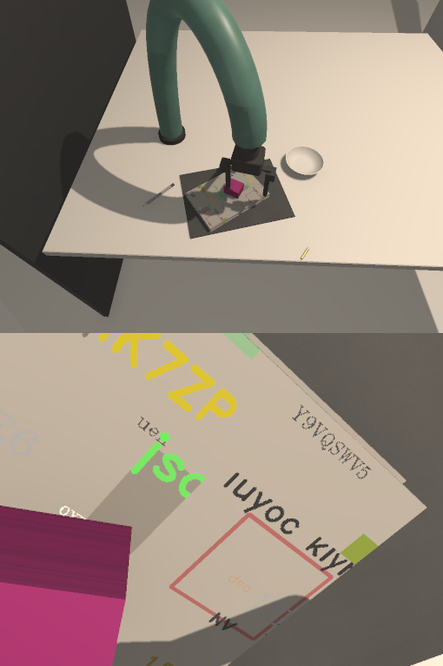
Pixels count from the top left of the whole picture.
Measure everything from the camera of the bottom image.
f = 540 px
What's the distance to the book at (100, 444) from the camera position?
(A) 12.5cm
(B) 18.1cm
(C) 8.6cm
A
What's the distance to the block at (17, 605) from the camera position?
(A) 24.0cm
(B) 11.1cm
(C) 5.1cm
B
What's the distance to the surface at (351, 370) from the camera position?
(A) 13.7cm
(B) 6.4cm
A
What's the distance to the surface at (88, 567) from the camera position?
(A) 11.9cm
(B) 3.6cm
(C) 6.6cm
A
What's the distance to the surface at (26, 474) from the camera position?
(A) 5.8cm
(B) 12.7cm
B
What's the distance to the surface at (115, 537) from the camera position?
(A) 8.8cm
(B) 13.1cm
B
